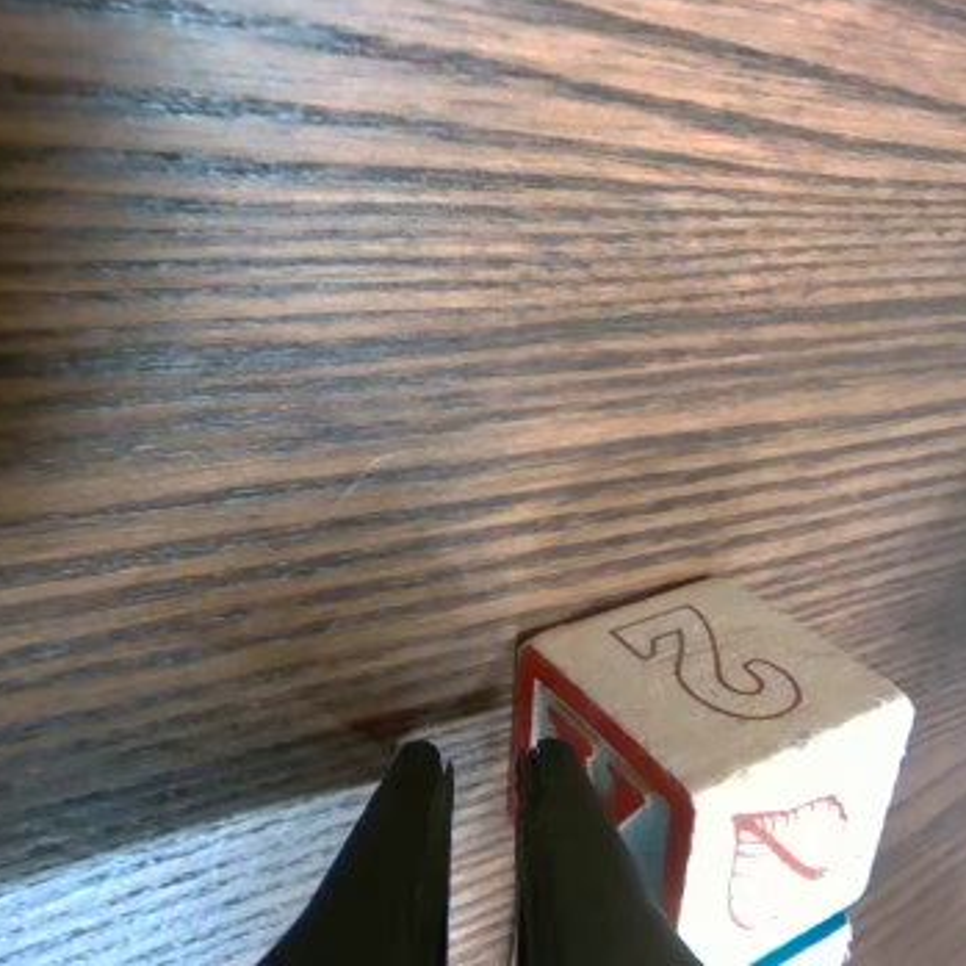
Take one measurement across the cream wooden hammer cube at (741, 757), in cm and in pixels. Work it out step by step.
True size ≈ 4.2 cm
Endpoints: (615, 612), (860, 894)
Size in the image = √((860 − 615)² + (894 − 612)²) = 374 px
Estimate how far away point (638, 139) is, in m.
0.086
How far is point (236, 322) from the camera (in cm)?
7.3
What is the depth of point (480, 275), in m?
0.083
